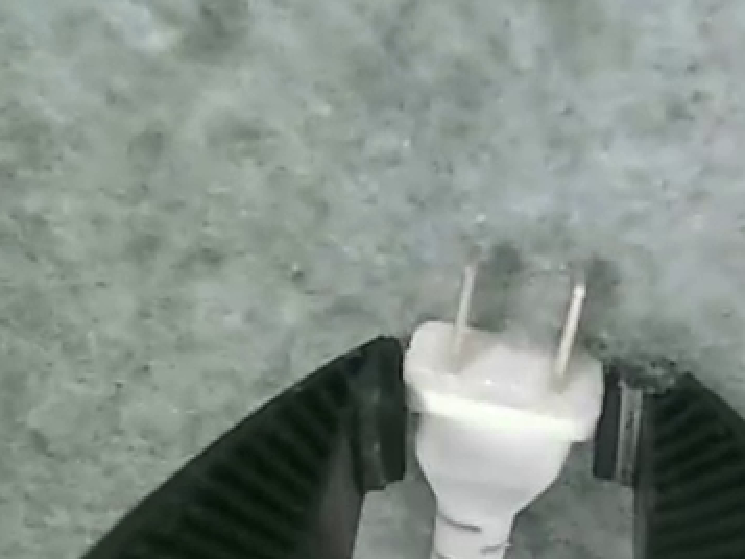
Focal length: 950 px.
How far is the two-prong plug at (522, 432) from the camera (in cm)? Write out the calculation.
Real size ≈ 2.4 cm
Edge pixels: (416, 445), (598, 424)
Apparent size = sqrt((598 - 416)^2 + (445 - 424)^2) = 183 px
Depth = focal length * real size / apparent size = 950 * 2.4 / 183 = 12.5 cm
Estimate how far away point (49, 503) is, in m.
0.16
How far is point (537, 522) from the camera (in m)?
0.15
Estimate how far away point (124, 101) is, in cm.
12.5
